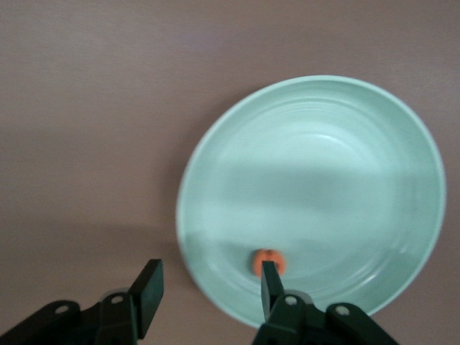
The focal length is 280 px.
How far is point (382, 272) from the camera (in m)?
0.229
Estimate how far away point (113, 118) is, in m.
0.205
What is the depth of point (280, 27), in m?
0.199
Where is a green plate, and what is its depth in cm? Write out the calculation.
Location: (323, 173)
Edge pixels: (176, 213), (445, 183)
Size in pixels = sqrt((445 - 176)^2 + (213 - 183)^2) = 271 px
Physical size: about 19.7 cm
Distance from the camera = focal length * physical size / size in pixels = 280 * 19.7 / 271 = 20.4 cm
